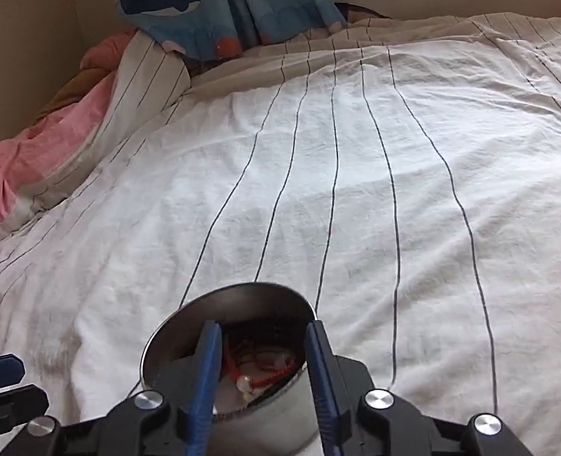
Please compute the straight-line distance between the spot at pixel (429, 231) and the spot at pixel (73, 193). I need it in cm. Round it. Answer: 53 cm
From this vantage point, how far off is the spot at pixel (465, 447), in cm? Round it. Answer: 6 cm
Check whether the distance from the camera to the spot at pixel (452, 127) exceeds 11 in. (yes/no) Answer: yes
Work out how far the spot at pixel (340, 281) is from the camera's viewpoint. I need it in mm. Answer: 243 mm
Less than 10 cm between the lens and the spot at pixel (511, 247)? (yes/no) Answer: no
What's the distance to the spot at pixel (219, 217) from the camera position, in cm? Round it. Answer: 34 cm
